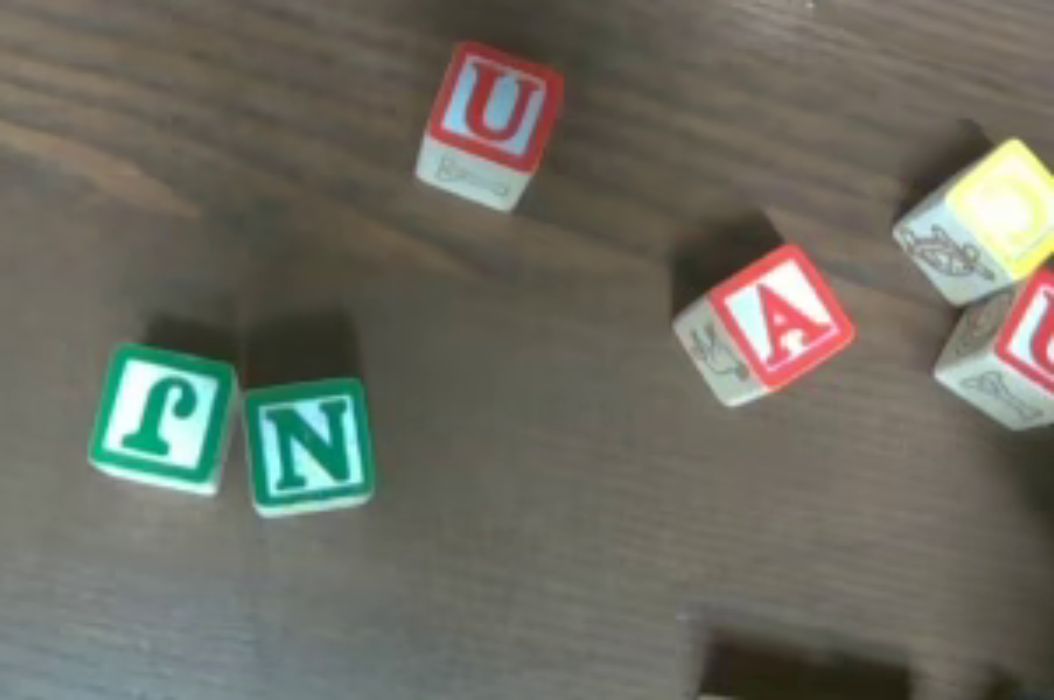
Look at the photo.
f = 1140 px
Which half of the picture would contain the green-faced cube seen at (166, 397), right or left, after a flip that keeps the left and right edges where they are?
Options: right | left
left
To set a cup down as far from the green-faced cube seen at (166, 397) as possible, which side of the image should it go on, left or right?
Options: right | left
right
